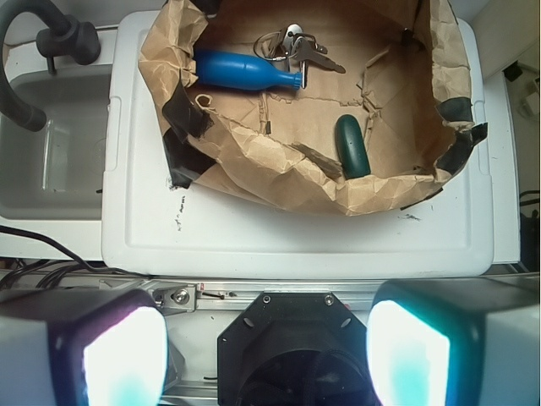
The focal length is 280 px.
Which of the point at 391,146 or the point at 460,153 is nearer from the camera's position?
the point at 460,153

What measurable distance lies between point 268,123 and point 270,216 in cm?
10.4

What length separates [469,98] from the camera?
0.677 feet

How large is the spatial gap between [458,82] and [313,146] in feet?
0.475

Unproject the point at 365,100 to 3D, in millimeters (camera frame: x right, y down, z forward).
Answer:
(124, -122, 312)

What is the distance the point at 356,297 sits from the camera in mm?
293

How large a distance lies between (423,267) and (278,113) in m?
0.232

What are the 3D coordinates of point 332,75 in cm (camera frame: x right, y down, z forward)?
(8.7, -15.2, 31.6)

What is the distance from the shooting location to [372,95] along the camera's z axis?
1.024 feet

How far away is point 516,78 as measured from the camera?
0.972ft

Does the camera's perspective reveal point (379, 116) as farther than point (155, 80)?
Yes

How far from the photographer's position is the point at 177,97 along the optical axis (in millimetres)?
204

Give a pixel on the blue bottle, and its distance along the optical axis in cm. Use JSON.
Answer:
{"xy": [241, 69], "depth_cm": 29.0}

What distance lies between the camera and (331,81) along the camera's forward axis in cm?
31.6

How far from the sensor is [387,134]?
306 millimetres

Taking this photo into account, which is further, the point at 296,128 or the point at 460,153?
the point at 296,128

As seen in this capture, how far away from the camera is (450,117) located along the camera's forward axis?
21.2cm

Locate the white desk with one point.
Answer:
(287, 238)

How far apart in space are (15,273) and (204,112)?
1.054 ft
